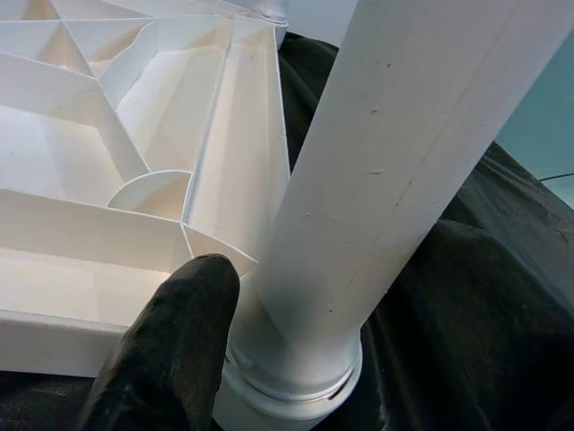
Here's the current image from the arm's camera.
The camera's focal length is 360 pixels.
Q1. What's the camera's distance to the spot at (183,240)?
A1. approximately 12.3 centimeters

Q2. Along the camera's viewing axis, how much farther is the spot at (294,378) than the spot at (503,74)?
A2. approximately 4.0 centimeters

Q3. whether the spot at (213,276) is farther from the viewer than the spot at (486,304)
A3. yep

